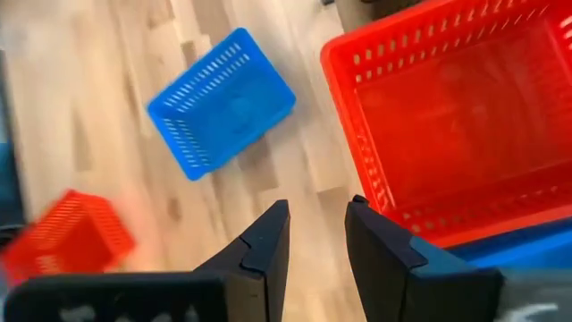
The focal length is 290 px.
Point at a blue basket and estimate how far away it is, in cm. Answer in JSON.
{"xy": [229, 98], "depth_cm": 38.3}
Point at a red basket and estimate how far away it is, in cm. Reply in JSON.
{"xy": [78, 241], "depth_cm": 42.6}
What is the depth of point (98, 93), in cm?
43.2
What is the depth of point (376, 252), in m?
0.075
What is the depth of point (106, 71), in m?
0.430
